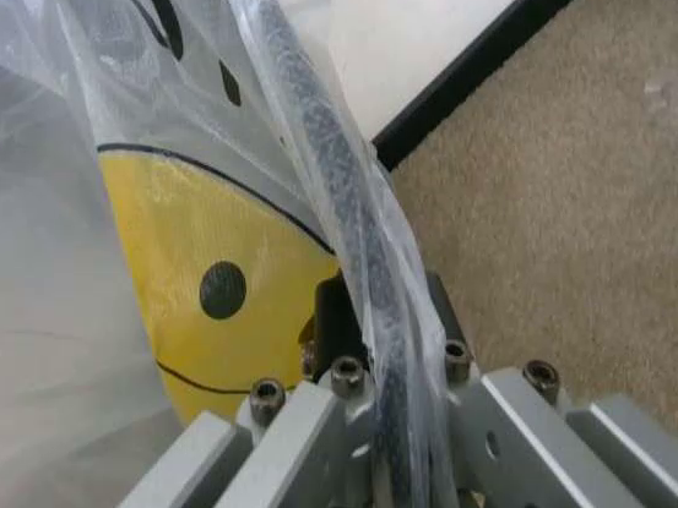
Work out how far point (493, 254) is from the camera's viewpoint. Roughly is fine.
45cm

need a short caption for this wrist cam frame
Gripper at a strip of clear plastic with dark speckled contents, next to a yellow and white printed surface.

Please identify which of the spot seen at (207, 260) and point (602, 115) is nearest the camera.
the spot seen at (207, 260)

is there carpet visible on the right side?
Yes, there's tan carpet on the right.

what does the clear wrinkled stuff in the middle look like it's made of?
Thin clear plastic film

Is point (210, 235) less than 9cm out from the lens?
no

